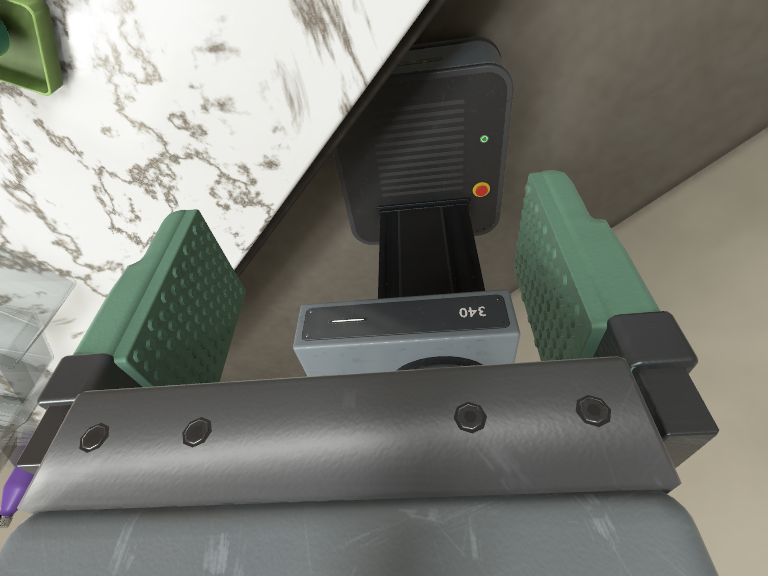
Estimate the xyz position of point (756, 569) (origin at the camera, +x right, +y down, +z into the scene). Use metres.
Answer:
(0.812, 0.614, 0.894)

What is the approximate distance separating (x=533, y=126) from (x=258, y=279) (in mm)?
1244

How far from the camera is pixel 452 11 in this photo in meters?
1.05

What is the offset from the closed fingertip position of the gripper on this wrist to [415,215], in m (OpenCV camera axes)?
(0.095, -0.191, 1.039)

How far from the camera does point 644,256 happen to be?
1.41m

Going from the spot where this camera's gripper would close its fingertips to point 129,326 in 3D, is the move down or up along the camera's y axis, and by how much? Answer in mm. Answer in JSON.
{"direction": "down", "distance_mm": 24}

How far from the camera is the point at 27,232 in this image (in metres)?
0.63

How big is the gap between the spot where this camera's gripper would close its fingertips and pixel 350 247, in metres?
1.55

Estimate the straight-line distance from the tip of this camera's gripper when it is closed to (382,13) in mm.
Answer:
379

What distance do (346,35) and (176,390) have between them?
1.472 ft

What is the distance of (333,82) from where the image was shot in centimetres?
45.8

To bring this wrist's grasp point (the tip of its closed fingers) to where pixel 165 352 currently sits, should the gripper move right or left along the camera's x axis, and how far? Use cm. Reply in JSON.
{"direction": "left", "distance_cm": 4.7}

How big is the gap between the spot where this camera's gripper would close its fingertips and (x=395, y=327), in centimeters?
42.7

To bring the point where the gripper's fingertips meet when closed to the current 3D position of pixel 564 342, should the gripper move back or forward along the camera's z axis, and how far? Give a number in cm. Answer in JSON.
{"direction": "back", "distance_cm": 3.7}

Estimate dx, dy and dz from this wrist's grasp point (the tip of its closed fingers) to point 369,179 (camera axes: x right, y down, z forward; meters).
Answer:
(-0.035, -0.286, 1.007)

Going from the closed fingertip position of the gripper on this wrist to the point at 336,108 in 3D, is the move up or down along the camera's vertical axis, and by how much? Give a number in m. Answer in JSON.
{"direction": "up", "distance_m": 0.195}

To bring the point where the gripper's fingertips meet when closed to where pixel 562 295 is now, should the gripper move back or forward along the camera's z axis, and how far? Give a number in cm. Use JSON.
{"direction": "back", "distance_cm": 3.8}

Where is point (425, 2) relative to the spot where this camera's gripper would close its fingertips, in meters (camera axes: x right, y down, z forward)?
(0.046, -0.265, 0.272)

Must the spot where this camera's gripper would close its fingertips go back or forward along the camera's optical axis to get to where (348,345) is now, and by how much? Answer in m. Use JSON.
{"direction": "forward", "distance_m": 0.416}

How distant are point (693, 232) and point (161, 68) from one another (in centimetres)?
150.9
